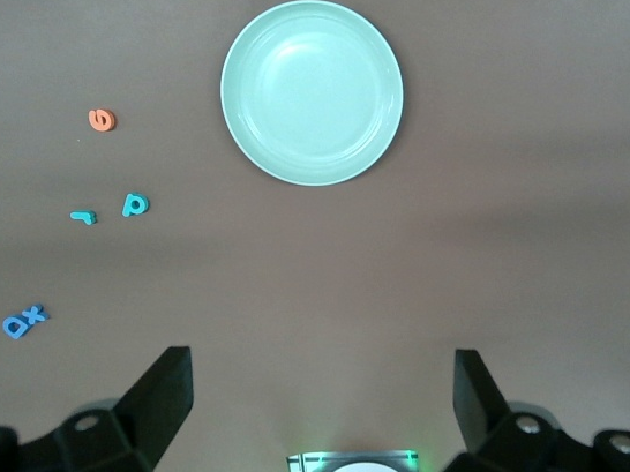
Input: For a 9 centimetres opening, is the blue plate @ [312, 82] narrow enough? Format: JSON
Output: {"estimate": false}
